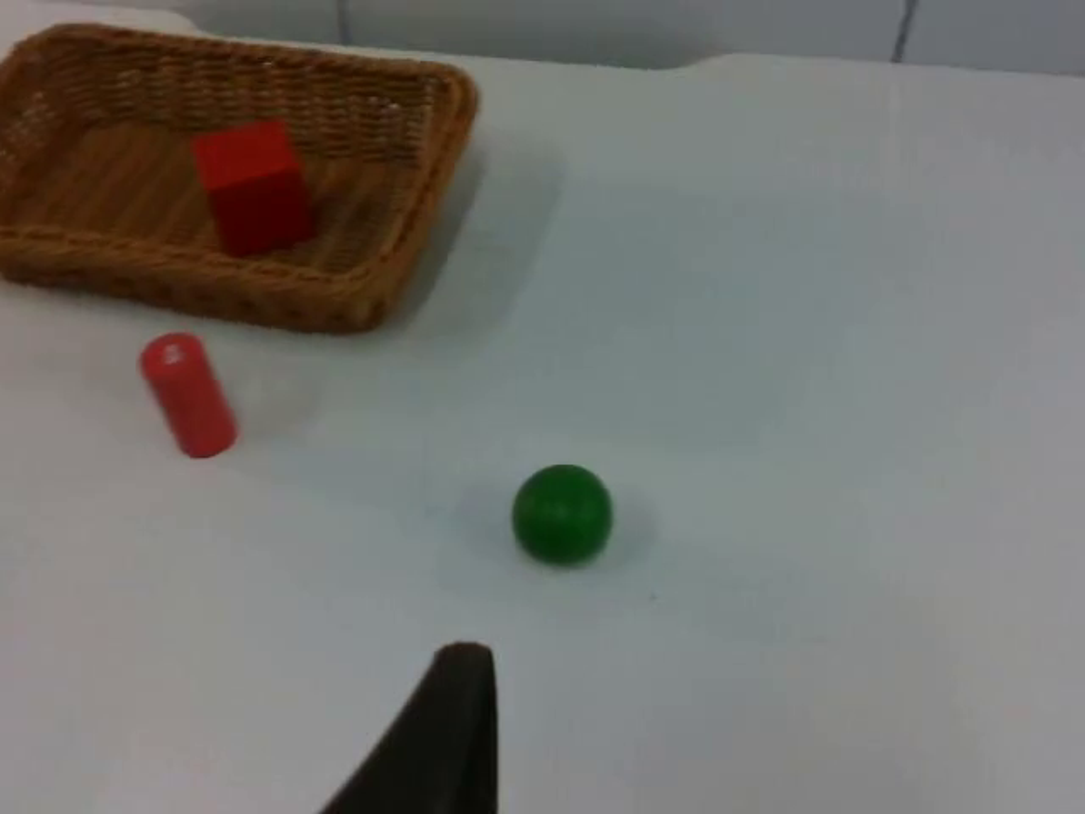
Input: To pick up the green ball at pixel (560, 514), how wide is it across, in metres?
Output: About 0.043 metres across.
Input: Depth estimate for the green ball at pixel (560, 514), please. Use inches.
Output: 17.1 inches.
